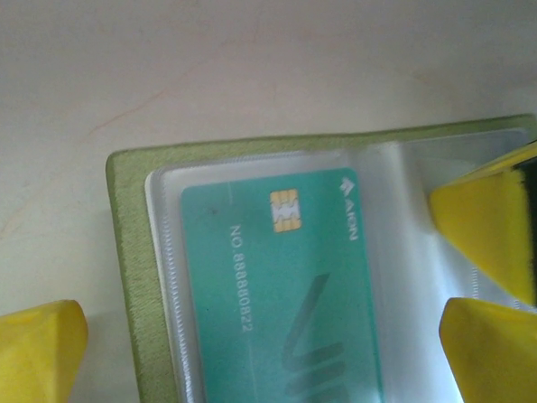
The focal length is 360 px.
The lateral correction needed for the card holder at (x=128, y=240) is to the left.
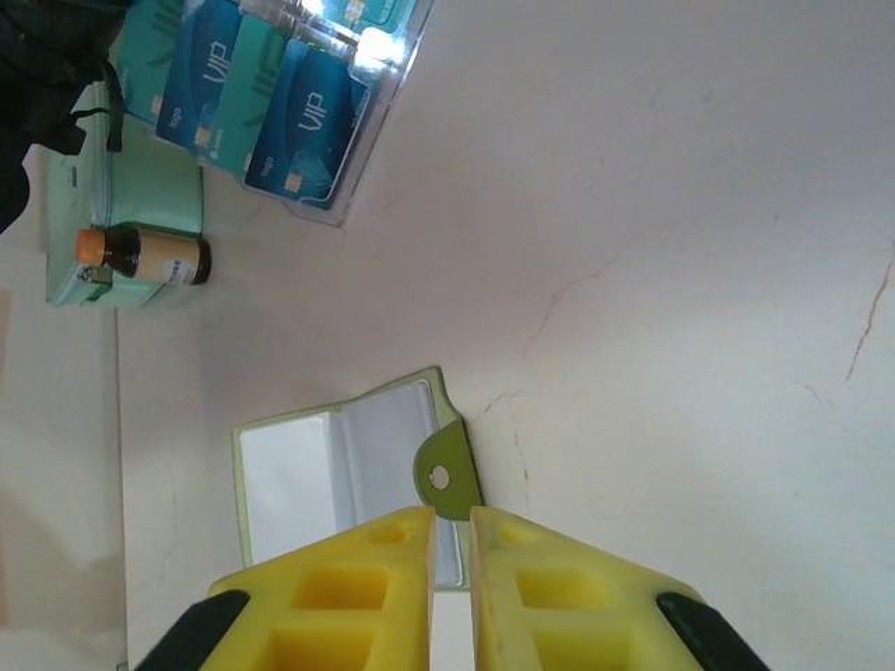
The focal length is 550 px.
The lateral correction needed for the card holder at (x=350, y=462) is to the left.
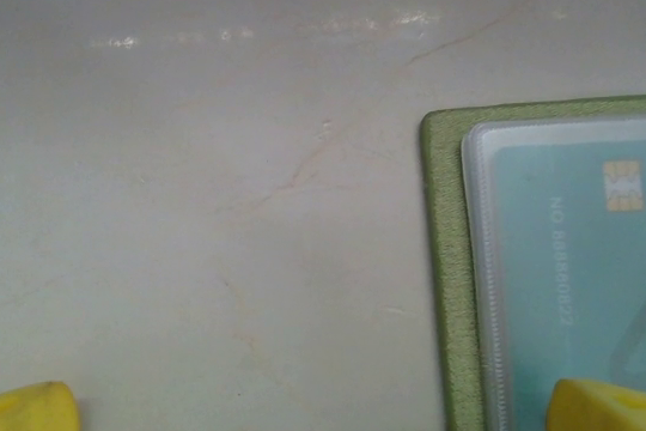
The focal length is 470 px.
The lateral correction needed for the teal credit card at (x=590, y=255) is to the right.
